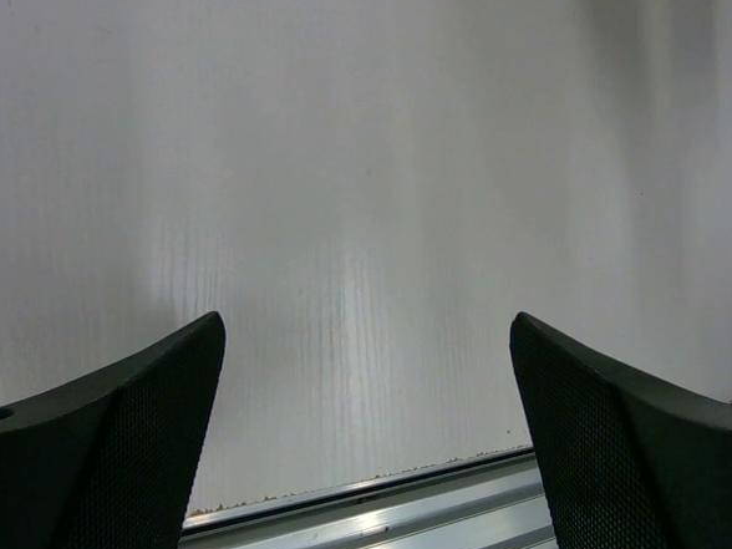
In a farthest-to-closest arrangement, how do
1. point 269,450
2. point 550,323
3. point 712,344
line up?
1. point 712,344
2. point 550,323
3. point 269,450

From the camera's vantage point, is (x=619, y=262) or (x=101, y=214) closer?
(x=101, y=214)

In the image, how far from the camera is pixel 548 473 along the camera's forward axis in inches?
4.75

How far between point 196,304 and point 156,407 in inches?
4.96

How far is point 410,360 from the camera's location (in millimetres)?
272

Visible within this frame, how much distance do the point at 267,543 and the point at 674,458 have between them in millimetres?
214

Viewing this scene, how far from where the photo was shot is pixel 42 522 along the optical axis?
0.230 ft

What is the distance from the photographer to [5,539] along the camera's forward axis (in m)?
0.066

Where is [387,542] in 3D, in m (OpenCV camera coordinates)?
(0.012, 0.143, 0.261)

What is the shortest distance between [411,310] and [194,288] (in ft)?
0.378

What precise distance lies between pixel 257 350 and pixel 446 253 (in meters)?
0.121

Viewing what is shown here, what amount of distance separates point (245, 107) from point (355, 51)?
0.072 m

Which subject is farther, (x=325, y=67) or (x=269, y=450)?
(x=325, y=67)

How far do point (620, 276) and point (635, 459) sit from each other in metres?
0.306

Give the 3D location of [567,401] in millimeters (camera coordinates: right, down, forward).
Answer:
(45, 28, 108)

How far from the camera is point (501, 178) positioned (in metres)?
0.307

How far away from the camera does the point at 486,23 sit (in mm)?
308

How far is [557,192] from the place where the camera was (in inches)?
12.88

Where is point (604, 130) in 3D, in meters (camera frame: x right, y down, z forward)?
(0.174, -0.106, 0.351)

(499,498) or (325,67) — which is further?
(499,498)

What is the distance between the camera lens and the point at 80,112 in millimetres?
209

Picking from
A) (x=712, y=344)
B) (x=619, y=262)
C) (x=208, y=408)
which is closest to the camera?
(x=208, y=408)

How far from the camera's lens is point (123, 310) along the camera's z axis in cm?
21.3
